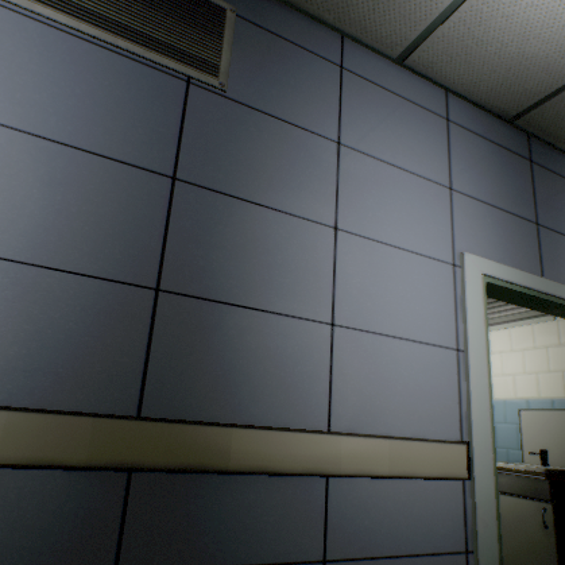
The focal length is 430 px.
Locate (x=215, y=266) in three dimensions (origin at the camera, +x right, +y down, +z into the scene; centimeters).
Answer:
(-28, -6, 179)

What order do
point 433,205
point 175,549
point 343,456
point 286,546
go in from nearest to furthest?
point 175,549 < point 286,546 < point 343,456 < point 433,205

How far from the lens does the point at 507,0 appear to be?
229 centimetres

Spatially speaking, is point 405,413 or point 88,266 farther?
point 405,413

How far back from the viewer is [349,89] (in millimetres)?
2457

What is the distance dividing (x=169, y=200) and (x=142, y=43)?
28.0 inches

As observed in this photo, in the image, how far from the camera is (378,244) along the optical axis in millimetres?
2269

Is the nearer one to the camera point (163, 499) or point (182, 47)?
point (163, 499)

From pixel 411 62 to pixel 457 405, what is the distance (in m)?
2.00

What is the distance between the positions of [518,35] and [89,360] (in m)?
2.72

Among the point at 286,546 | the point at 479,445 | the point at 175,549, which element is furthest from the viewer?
the point at 479,445

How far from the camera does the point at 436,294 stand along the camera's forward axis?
7.82 feet

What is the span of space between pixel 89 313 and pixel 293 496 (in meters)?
1.07

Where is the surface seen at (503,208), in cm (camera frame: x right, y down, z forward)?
(142, -47, 288)

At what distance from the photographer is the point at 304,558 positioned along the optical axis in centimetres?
166

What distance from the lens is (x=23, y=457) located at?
4.15ft

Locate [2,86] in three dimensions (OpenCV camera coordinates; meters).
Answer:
(-1.02, -0.71, 1.57)

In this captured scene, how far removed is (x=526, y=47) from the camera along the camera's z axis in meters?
2.54

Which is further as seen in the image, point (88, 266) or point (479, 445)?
point (479, 445)

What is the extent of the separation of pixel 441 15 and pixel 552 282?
1.75 m

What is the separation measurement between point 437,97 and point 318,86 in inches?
36.7

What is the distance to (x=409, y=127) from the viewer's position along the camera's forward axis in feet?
8.61

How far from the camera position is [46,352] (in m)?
1.41
